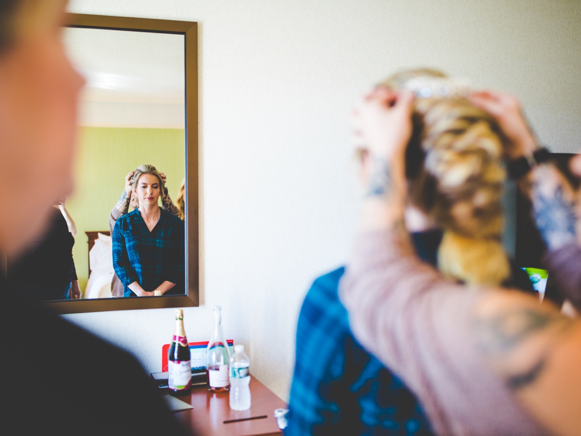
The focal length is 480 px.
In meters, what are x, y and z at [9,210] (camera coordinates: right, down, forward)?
(-0.24, -0.01, 0.40)

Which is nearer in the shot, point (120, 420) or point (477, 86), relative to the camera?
point (120, 420)

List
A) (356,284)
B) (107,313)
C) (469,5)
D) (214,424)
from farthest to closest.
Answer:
(469,5)
(107,313)
(214,424)
(356,284)

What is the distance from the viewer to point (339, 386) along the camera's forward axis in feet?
1.96

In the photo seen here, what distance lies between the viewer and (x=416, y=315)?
51 centimetres

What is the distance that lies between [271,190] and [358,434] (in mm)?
1359

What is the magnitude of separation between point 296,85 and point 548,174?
4.40 feet

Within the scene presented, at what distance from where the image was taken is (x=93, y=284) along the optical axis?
5.63ft

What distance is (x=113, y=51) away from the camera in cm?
175

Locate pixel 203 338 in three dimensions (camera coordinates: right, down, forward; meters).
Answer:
(-0.33, 0.46, 1.84)

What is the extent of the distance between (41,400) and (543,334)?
47 centimetres

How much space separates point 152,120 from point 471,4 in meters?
1.46

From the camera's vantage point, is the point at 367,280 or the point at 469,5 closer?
the point at 367,280

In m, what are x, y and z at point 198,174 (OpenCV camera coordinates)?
(-0.35, -0.17, 1.83)

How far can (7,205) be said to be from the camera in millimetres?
399

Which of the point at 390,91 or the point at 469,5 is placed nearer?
the point at 390,91

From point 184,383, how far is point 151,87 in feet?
3.49

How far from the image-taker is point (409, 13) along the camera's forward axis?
201 cm

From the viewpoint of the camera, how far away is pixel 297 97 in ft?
6.24

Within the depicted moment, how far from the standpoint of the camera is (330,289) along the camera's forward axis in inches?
25.2

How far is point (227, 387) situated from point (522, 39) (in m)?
1.93

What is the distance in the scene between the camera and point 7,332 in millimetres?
392

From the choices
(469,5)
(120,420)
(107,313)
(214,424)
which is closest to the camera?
(120,420)
